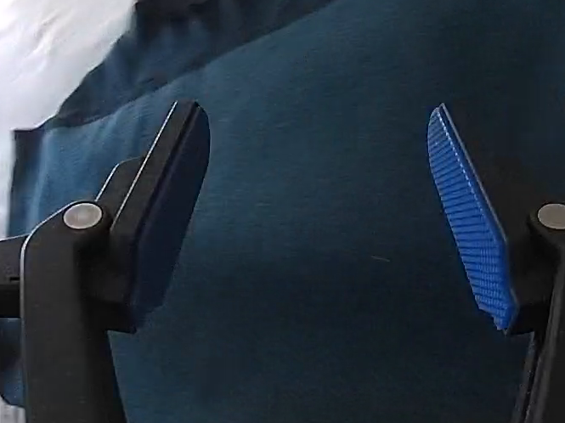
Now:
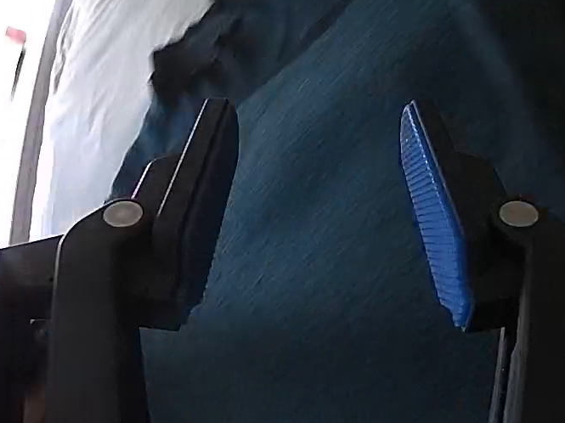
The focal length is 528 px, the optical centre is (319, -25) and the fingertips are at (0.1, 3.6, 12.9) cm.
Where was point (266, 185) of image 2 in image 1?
[267, 125]
